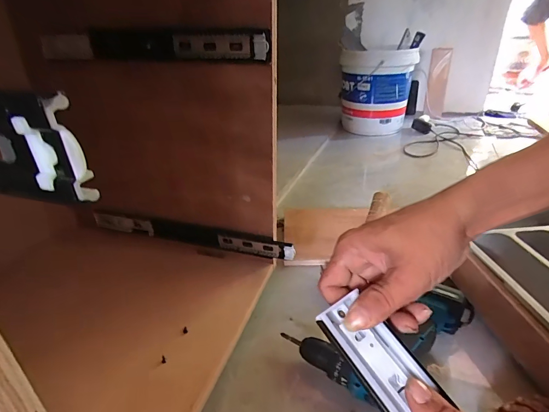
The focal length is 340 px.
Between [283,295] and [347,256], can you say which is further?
[283,295]

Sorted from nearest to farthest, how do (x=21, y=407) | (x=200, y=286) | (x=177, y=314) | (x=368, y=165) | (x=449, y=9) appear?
(x=21, y=407) → (x=177, y=314) → (x=200, y=286) → (x=368, y=165) → (x=449, y=9)

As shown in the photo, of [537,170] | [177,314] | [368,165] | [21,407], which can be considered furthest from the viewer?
[368,165]

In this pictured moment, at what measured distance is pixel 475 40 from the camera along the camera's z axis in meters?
1.446

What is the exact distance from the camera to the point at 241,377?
0.492 meters

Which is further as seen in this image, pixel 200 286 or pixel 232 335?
pixel 200 286

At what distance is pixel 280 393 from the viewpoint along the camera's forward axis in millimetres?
469

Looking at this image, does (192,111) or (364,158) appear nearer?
(192,111)

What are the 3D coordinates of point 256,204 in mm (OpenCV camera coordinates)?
(-30, -2, 582)

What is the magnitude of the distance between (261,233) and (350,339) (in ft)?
1.200

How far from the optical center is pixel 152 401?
415mm

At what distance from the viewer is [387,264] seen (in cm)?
26.2

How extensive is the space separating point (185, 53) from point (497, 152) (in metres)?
1.221

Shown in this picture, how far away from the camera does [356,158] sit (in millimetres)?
1223

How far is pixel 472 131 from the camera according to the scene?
139.3cm

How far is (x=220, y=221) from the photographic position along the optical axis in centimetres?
63.2

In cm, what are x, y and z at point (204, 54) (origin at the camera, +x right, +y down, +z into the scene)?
(-10.3, -22.2, 49.5)

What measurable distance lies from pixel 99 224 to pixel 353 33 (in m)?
1.438

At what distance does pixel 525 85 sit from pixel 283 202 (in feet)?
6.257

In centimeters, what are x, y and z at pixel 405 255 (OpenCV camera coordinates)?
(9.6, 3.6, 24.6)

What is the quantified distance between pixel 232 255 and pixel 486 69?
5.008 feet

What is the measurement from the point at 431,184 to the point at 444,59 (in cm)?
72.9

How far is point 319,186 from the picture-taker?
1006mm
